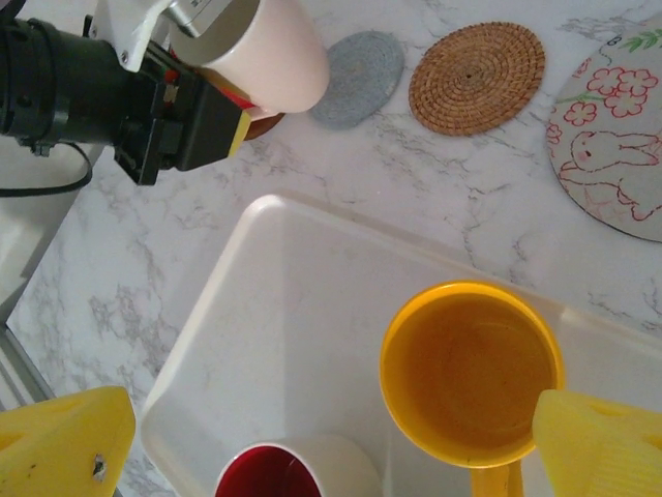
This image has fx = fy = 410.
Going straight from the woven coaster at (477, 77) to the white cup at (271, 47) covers 17.5 centimeters.
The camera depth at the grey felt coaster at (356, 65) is 40.0 centimeters.
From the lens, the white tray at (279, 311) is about 35.9 centimeters away.
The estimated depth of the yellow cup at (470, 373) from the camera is 26.1 centimeters.
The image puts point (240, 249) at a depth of 40.4 centimeters.
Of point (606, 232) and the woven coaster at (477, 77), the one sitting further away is the woven coaster at (477, 77).
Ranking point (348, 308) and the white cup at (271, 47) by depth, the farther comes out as point (348, 308).
